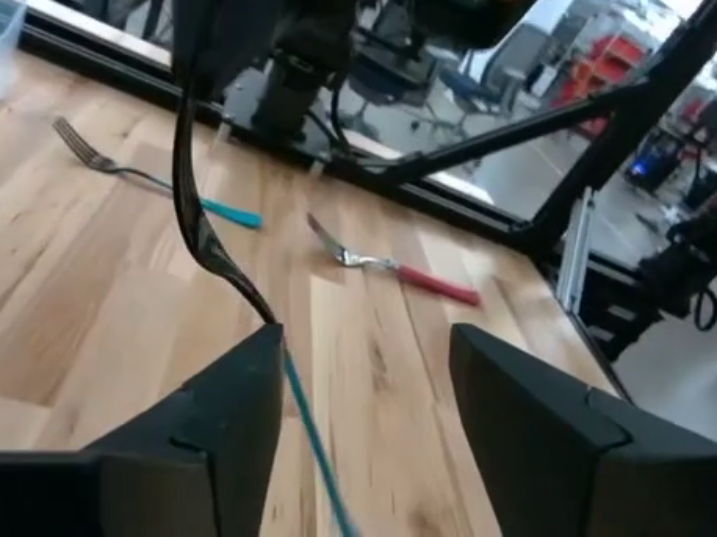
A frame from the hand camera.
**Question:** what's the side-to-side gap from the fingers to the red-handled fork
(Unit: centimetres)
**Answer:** right: 6.7cm

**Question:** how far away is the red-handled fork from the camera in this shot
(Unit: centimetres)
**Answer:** 47.0cm

